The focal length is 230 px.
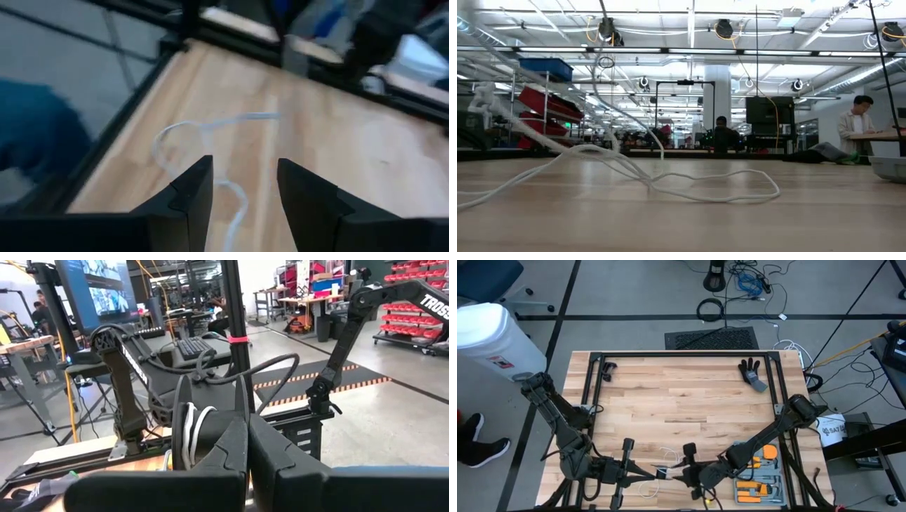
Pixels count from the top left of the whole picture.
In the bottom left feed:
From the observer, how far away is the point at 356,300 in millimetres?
541

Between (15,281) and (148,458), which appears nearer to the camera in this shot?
(148,458)

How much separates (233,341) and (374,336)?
397.6 centimetres

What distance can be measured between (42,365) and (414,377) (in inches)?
171.20

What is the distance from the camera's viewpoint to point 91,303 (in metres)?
0.905

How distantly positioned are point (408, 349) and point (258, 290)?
362.4 cm

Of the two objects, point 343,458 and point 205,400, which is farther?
point 343,458

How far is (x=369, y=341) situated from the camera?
3921 mm

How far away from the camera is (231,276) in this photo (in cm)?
54.6

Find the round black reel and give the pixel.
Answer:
(209,425)

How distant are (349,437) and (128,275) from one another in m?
1.929

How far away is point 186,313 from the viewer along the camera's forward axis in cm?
334.6

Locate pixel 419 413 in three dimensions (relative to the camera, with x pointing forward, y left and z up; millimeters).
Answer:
(1911, -1639, -216)

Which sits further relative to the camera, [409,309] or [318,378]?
[409,309]

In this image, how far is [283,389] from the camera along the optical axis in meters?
2.621

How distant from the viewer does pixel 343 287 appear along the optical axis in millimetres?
4520

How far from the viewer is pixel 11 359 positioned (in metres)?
2.254

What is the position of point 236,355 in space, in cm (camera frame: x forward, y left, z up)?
(62.5, -2.8, 9.0)
